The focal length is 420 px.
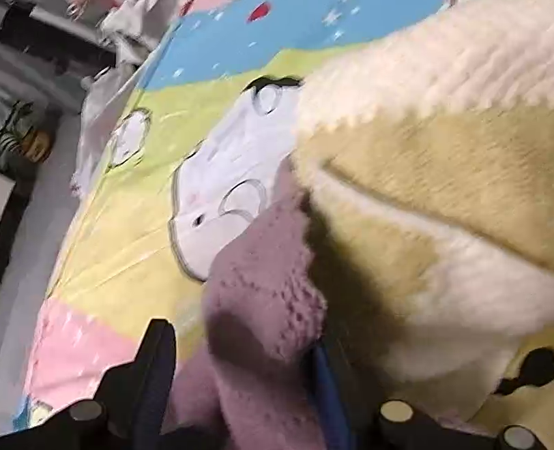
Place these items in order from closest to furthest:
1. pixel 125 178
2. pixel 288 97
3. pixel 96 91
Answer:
pixel 288 97, pixel 125 178, pixel 96 91

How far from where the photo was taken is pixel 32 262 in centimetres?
157.1

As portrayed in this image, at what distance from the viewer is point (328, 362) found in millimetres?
96

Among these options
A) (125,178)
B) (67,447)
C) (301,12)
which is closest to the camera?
(67,447)

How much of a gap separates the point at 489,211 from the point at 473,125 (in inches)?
0.96

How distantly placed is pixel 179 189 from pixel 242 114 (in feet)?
0.253

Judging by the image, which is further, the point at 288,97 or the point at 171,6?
the point at 171,6

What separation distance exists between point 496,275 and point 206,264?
0.201 m

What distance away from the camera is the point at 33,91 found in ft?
6.017

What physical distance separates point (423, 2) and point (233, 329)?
0.257m

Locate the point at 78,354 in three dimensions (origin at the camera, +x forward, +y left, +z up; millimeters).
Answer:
(319, 169, -112)

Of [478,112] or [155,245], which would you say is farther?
[155,245]

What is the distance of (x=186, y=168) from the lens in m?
0.327

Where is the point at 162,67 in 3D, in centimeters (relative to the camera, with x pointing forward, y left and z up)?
(43.3, 12.5, 17.7)

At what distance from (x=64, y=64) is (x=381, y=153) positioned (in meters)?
1.318

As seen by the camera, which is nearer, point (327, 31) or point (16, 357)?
point (327, 31)

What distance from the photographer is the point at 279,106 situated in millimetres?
298

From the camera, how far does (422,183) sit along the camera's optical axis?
11.8cm

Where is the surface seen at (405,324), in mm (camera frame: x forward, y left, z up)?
(126, -41, -31)

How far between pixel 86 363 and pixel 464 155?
31.8 cm

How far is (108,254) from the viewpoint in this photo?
0.350 meters

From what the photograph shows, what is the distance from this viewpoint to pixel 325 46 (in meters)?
0.293

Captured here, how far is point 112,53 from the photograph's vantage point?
1.207 m
